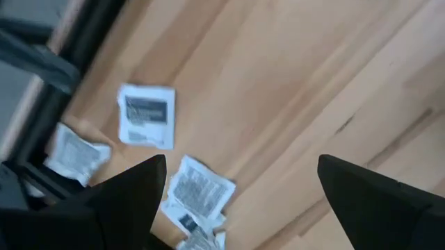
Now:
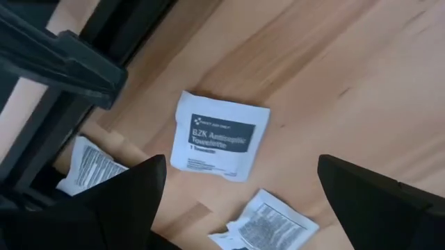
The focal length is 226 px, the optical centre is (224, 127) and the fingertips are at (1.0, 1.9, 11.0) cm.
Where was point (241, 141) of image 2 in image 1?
[159, 114]
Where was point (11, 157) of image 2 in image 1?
[15, 145]
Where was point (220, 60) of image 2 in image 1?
[141, 60]
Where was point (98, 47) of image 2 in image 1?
[65, 58]
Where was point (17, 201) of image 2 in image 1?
[17, 172]
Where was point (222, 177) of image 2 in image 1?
[156, 146]
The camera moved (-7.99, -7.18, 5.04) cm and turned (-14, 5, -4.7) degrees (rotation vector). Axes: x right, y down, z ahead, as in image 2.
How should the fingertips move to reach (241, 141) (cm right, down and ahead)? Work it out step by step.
Same point in image 1: (159, 114)
Lens distortion: small
With the camera's turn undone = (159, 114) rotated by (14, -5, 4.7) degrees = (137, 49)
Shift in x = 137 - 241 = -104 px
Pixels from centre = 137 - 224 = -87 px
Depth = (focal length * move right - pixels from centre * move ahead) / shift = (226 * (-7.99) - (-87) * 5.04) / (-104) = (-1805.74 - (-438.48)) / (-104) = -1367.26 / (-104) = 13.1 cm
Right of the camera = (x - centre x) * depth / focal length = (241 - 224) * 13.1 / 226 = 1.0 cm
Down from the camera = (y - centre y) * depth / focal length = (141 - 127) * 13.1 / 226 = 0.8 cm
Offset = (right, down, depth) - fingertips = (1.0, 0.8, 13.1) - (1.0, 1.9, 11.0) = (0.0, -1.1, 2.1) cm
Between the fingers? no
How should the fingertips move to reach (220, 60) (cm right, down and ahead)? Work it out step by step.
Same point in image 1: (141, 60)
Lens distortion: small
With the camera's turn undone = (141, 60) rotated by (14, -5, 4.7) degrees = (115, -19)
Shift in x = 115 - 220 = -105 px
Pixels from centre = 115 - 224 = -109 px
Depth = (focal length * move right - pixels from centre * move ahead) / shift = (226 * (-7.99) - (-109) * 5.04) / (-105) = (-1805.74 - (-549.36)) / (-105) = -1256.38 / (-105) = 12.0 cm
Right of the camera = (x - centre x) * depth / focal length = (220 - 224) * 12.0 / 226 = -0.2 cm
Down from the camera = (y - centre y) * depth / focal length = (60 - 127) * 12.0 / 226 = -3.6 cm
Offset = (right, down, depth) - fingertips = (-0.2, -3.6, 12.0) - (1.0, 1.9, 11.0) = (-1.2, -5.5, 1.0) cm
Between the fingers? no
